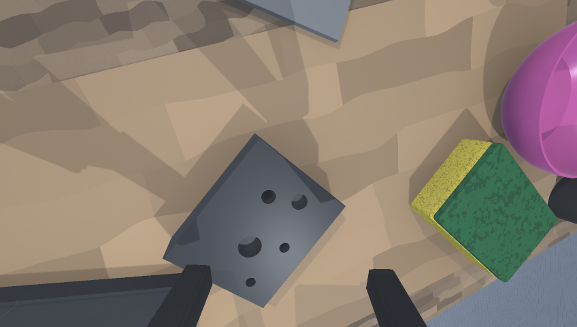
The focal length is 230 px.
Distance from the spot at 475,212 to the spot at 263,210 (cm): 14.4
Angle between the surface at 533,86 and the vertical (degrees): 9
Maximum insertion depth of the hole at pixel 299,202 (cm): 0.5
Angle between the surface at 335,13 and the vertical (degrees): 90
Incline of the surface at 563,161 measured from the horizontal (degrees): 65
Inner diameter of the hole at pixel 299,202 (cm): 0.9
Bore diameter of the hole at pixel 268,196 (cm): 0.8
